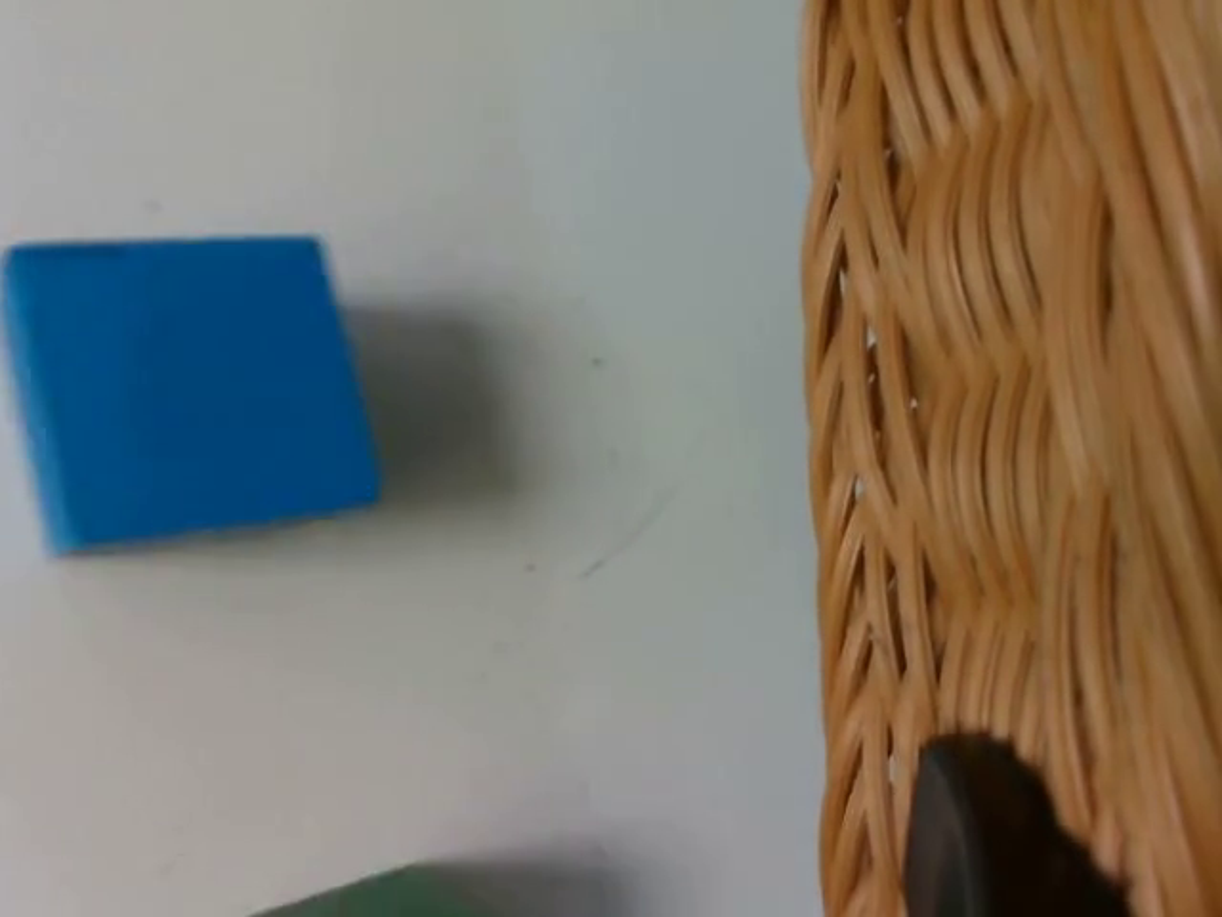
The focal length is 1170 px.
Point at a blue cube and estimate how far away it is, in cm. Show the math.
Location: (184, 392)
Edges: (168, 241), (210, 530)
Apparent size = √((210 − 168)² + (530 − 241)²) = 292 px
Physical size ≈ 4.9 cm
Depth = focal length × physical size ÷ apparent size = 1170 × 4.9 ÷ 292 = 19.6 cm
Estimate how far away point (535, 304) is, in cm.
29.1
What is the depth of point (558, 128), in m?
0.301
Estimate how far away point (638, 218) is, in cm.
31.0
